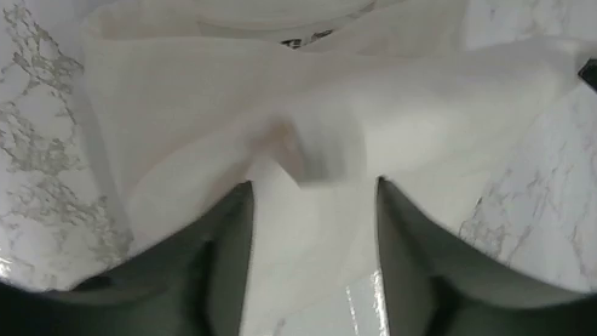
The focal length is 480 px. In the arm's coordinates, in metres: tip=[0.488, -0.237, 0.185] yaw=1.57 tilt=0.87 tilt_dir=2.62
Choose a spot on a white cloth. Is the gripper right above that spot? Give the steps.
White cloth: at (207, 106)
Spot straight below the gripper: (184, 123)
Offset right in the picture ~ 0.014 m
Offset up in the picture ~ 0.010 m
Picture right, in the arm's axes = (cos(yaw), sin(yaw)) = (cos(1.57), sin(1.57)) = (0.001, 1.000)
Picture up, in the arm's axes = (-sin(yaw), cos(yaw)) = (-1.000, 0.001)
Move = offset right * picture right + offset up * picture up = 0.014 * (0.001, 1.000) + 0.010 * (-1.000, 0.001) = (-0.010, 0.014) m
Goal = tip + move = (0.488, -0.237) + (-0.010, 0.014) = (0.478, -0.223) m
Length of the move = sqrt((-0.010)**2 + 0.014**2) = 0.017 m
Lined up (within 0.02 m)? 0.017 < 0.02, so yes
